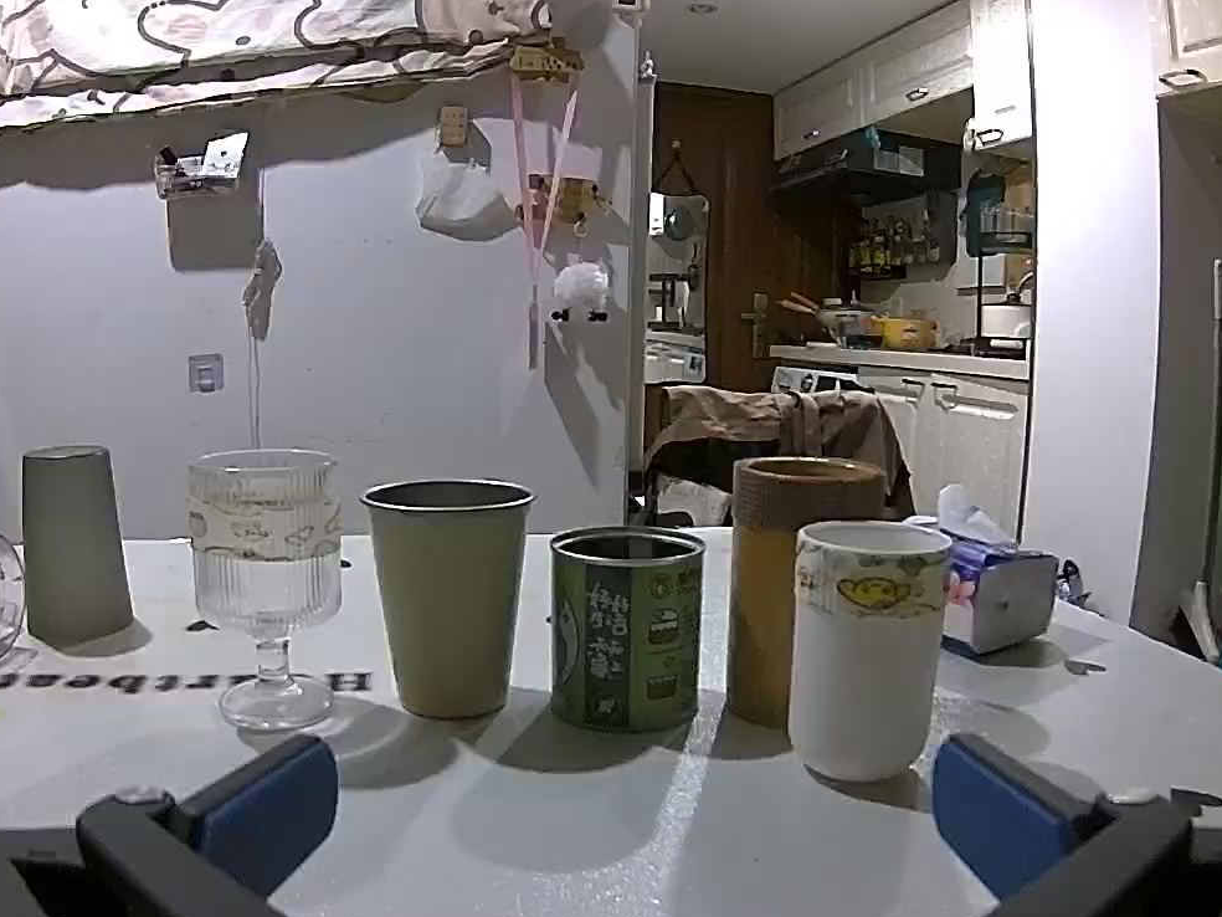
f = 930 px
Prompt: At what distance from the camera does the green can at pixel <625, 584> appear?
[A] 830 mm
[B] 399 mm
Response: B

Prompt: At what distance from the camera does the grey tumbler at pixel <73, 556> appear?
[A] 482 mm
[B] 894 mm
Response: A

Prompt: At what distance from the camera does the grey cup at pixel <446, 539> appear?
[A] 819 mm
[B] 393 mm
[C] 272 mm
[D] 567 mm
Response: B

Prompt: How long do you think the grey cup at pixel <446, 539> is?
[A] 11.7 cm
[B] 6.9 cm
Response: A

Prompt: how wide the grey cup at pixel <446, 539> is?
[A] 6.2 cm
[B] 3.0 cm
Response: A

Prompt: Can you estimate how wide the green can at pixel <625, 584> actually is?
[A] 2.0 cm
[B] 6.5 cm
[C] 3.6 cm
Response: B

